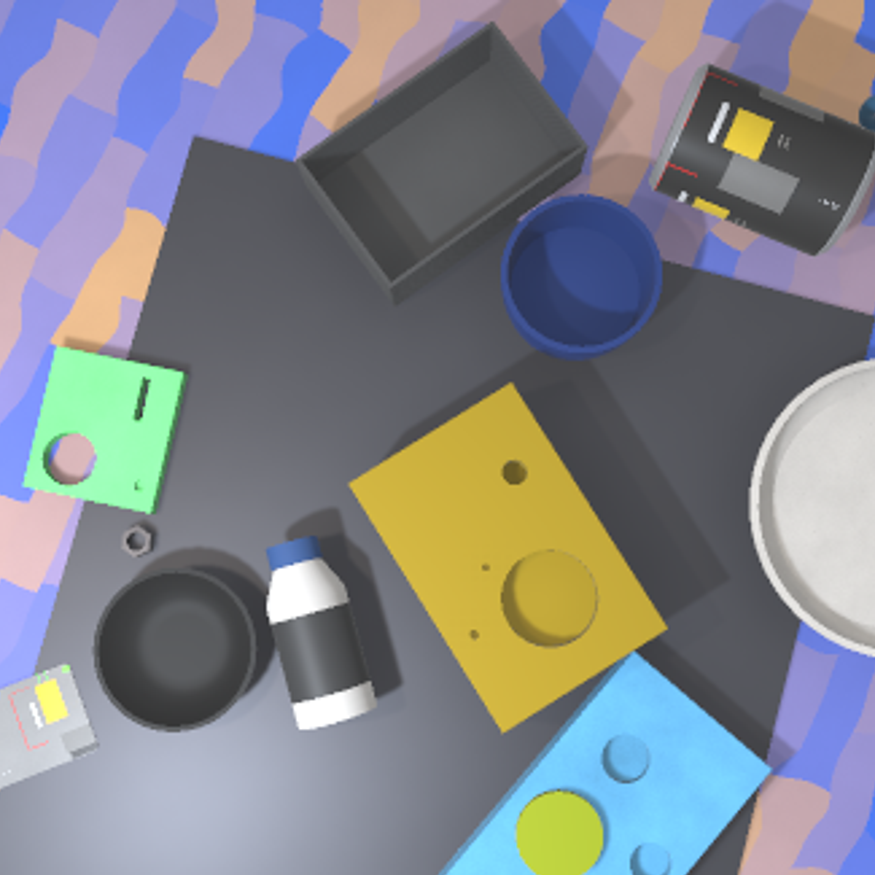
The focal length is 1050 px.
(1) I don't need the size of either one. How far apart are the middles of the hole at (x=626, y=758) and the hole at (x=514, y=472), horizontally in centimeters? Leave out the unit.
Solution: 17.2
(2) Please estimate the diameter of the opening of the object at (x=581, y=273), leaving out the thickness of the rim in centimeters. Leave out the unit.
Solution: 8.4
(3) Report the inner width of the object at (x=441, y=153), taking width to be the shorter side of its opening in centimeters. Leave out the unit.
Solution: 8.7
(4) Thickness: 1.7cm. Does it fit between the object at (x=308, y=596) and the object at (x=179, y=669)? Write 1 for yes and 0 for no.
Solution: 0
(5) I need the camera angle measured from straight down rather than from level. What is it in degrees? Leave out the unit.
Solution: 7
